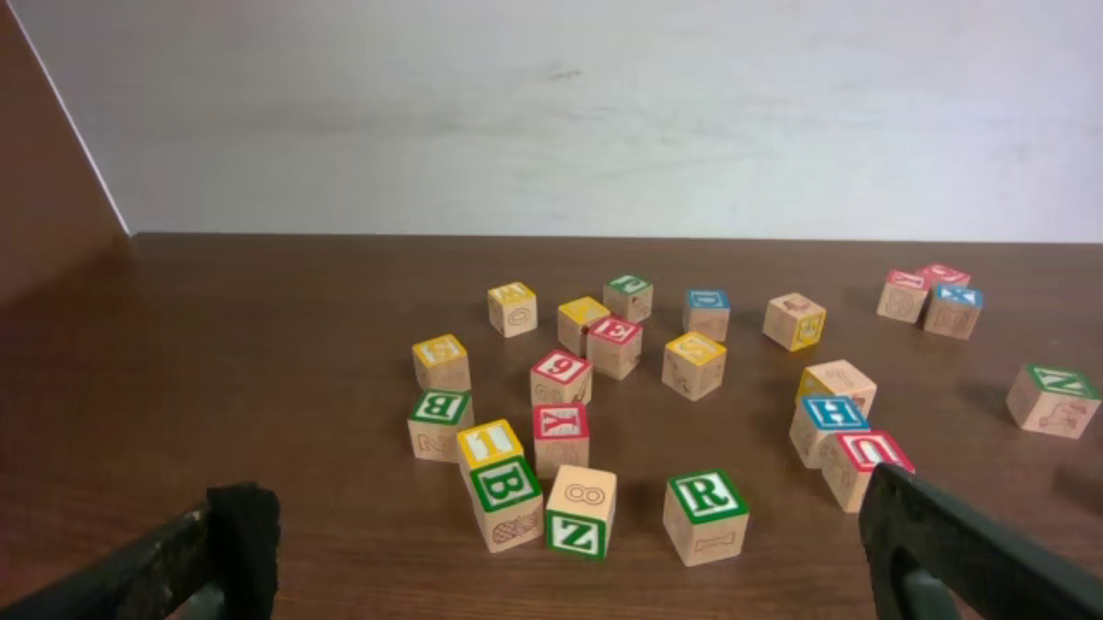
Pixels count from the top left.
Would the robot find the green-lettered cube @ (442, 415) narrow enough for its fingers, which open to 5 centimetres? Yes.
To place the green-lettered cube @ (442, 415) at the pale picture cube @ (707, 312), which direction across the image would it travel, left or right? Right.
To bring the pale picture cube @ (707, 312) over to the green-lettered cube @ (442, 415), does the robot need to move it down or up in the image? Down.
